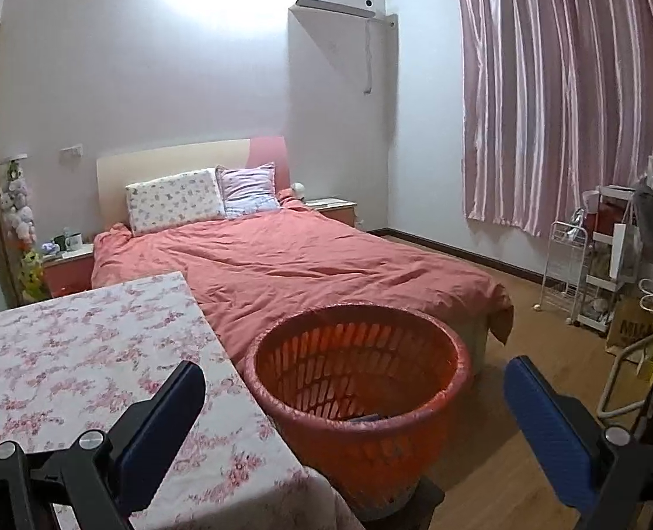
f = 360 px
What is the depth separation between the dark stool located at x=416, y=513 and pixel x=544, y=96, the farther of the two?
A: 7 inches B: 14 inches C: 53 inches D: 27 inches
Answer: C
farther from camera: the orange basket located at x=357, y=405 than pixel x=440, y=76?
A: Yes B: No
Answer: B
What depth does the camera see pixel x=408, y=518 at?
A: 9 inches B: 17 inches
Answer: B
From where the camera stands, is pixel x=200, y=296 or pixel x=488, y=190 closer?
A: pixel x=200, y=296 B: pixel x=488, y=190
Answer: A
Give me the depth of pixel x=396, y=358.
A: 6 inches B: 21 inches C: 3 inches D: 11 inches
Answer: B
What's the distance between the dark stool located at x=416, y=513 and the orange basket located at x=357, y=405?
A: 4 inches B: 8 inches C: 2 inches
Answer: B
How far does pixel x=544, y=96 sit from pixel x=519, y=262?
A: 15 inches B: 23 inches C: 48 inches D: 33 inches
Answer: C
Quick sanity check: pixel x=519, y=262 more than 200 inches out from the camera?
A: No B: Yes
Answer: A
